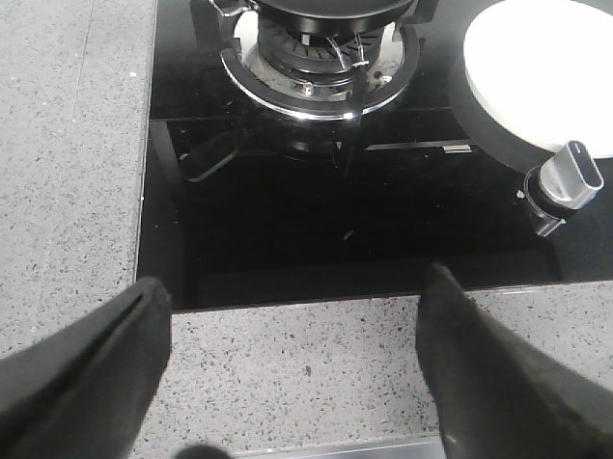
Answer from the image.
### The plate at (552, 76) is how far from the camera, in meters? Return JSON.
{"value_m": 0.423}

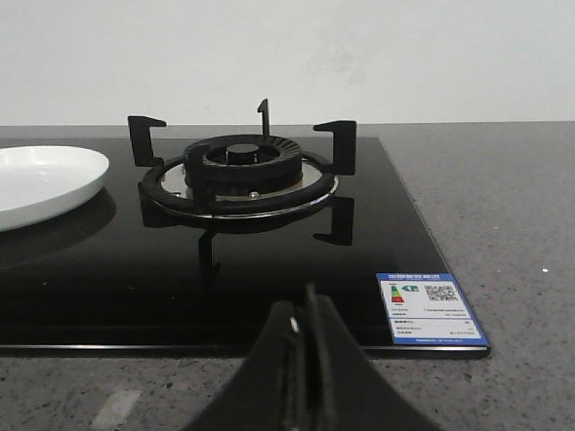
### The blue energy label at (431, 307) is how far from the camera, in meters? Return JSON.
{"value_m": 0.268}

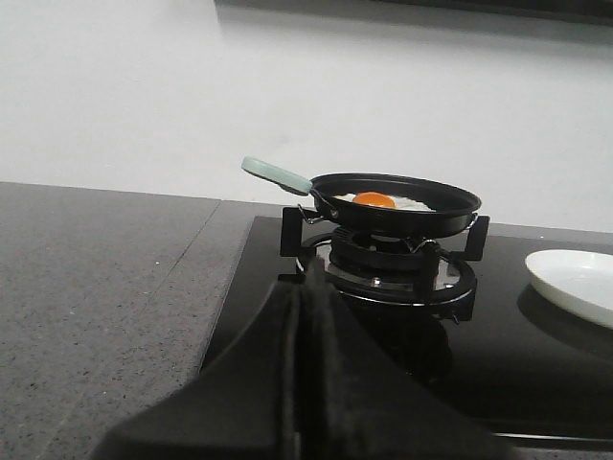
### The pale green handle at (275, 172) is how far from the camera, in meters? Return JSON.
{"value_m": 0.378}

